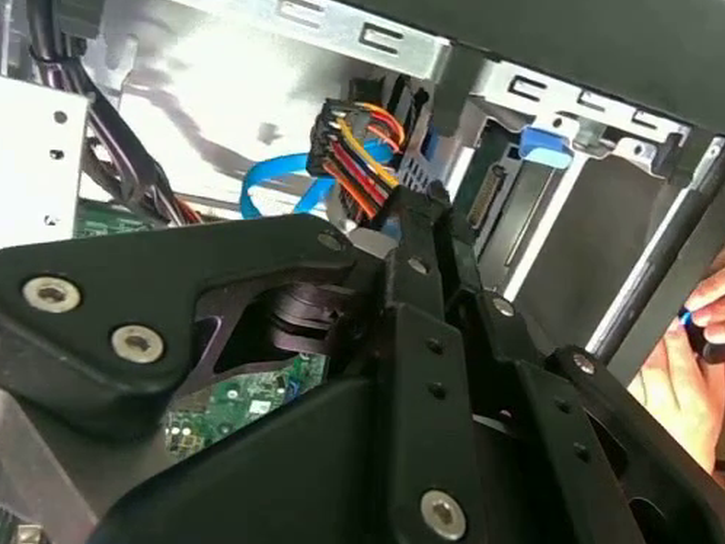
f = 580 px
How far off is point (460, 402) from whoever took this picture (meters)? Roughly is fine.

That's 0.08 meters.

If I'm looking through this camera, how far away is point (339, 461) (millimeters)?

73 millimeters from the camera.

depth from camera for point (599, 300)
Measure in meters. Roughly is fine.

That's 0.25 meters.

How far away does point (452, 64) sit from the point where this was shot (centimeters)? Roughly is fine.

Depth: 16 centimeters.

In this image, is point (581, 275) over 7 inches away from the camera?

Yes

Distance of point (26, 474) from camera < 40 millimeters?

No

